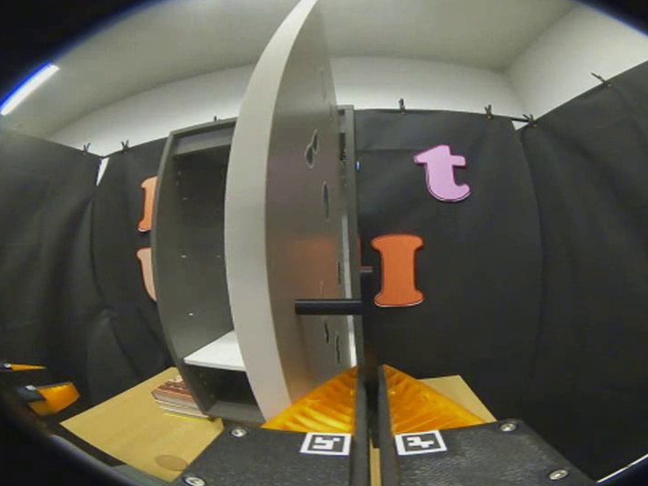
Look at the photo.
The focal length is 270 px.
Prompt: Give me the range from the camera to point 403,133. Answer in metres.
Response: 0.998

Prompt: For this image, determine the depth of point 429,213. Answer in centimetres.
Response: 94.6

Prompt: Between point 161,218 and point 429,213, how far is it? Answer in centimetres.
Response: 86.3

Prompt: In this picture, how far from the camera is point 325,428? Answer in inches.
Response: 3.0

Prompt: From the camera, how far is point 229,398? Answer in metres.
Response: 0.614

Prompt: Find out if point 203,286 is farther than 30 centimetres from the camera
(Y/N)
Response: Y

